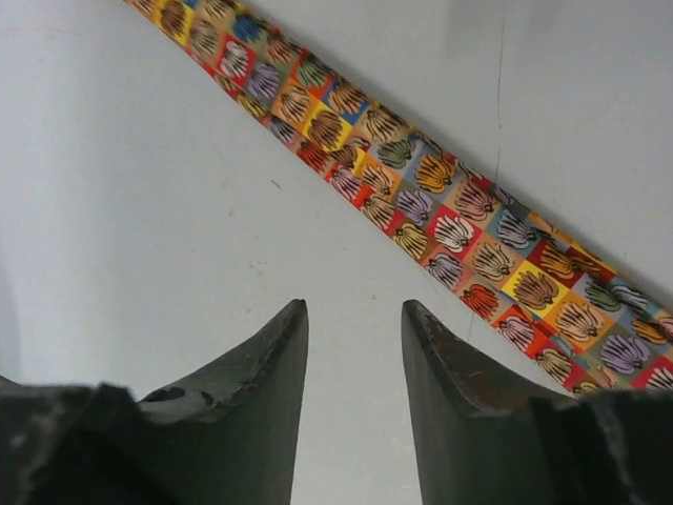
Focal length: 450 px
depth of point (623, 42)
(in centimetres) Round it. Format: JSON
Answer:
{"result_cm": 17}
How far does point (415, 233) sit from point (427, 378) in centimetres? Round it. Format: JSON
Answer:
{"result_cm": 14}
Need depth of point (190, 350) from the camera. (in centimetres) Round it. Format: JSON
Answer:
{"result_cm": 32}
